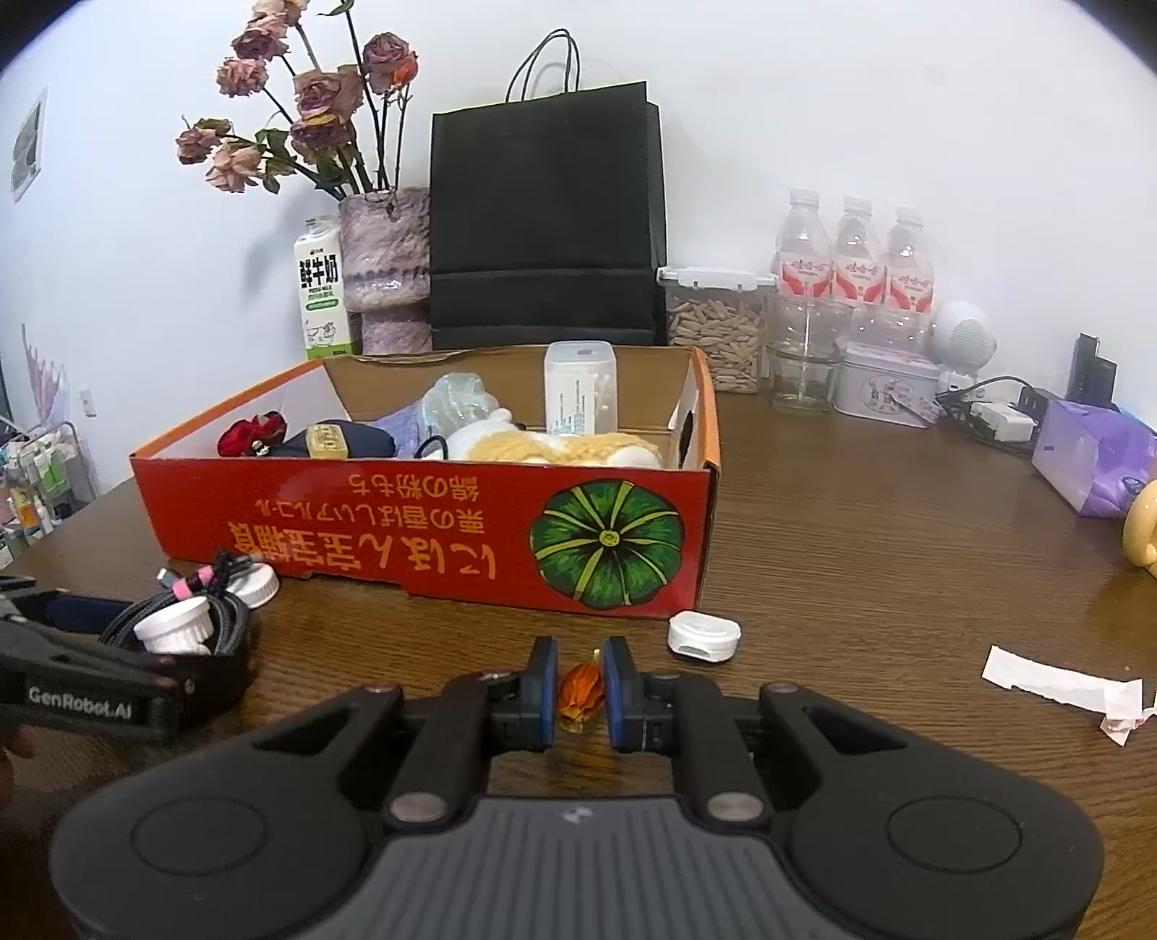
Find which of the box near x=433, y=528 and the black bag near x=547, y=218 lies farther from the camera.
the black bag
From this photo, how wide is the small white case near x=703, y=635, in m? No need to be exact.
0.03 meters
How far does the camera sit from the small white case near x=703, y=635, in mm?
195 millimeters
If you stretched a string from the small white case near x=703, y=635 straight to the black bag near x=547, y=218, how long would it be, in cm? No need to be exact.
47 centimeters
